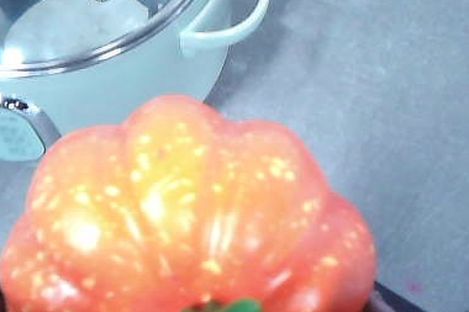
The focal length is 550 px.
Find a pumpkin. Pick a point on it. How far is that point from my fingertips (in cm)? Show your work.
Where the fingertips would meet: at (184, 288), depth ≈ 13.4 cm
Pumpkin: at (189, 287), depth ≈ 9.5 cm
Forward = object depth - fingertip depth = 9.5 - 13.4 = -3.9 cm
Right of the fingertips ≈ 0.1 cm
Down from the fingertips ≈ -0.7 cm
Distance = √(forward² + right² + down²) = √((-3.9)² + 0.1² + (-0.7)²) = 4.0 cm
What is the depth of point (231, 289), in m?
0.096
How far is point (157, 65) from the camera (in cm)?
34.3
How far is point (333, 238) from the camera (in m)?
0.104
